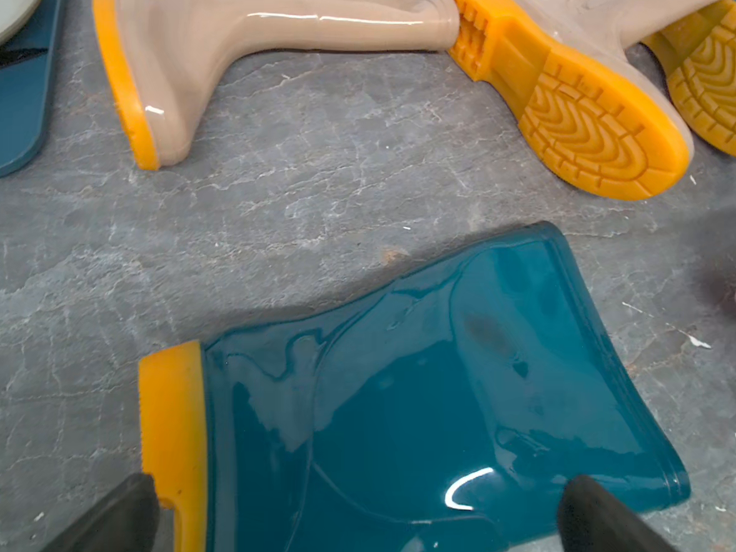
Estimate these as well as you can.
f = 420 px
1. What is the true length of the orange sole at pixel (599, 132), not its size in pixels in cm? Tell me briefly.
Around 20.9 cm long.
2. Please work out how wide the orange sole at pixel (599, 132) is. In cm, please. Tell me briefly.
7.6 cm or so.
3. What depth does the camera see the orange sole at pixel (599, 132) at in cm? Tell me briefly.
About 30.6 cm.
